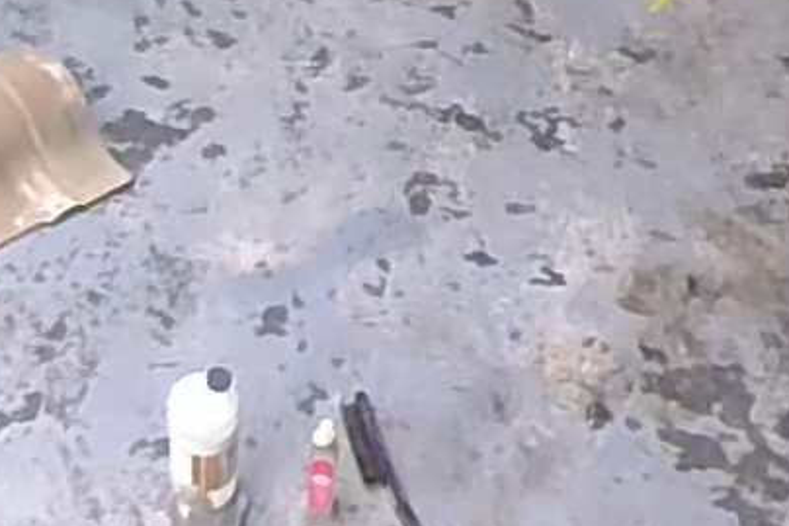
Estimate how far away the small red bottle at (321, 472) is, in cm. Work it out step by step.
Edges: (325, 417), (319, 515)
Physical size: about 12.0 cm
Size in pixels = sqrt((325 - 319)^2 + (515 - 417)^2) = 98 px
Focal length: about 1330 px
Distance from the camera = focal length * physical size / size in pixels = 1330 * 12.0 / 98 = 162.9 cm
